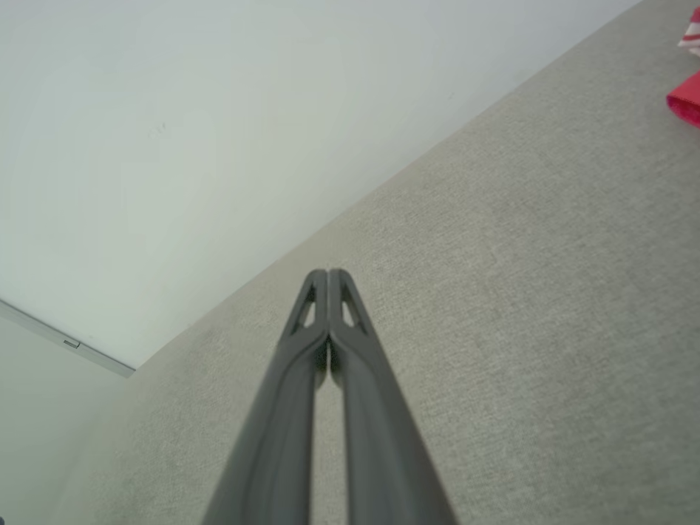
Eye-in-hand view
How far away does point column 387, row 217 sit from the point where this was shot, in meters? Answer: Its depth is about 0.389 m.
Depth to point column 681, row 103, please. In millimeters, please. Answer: Roughly 223 mm from the viewpoint.
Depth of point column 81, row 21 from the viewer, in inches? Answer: I'd say 19.2 in.
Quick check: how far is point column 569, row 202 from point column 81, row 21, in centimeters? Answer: It's about 66.6 cm.
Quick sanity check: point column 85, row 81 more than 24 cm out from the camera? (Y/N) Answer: Y
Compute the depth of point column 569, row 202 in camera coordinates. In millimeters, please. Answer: Its depth is about 244 mm.
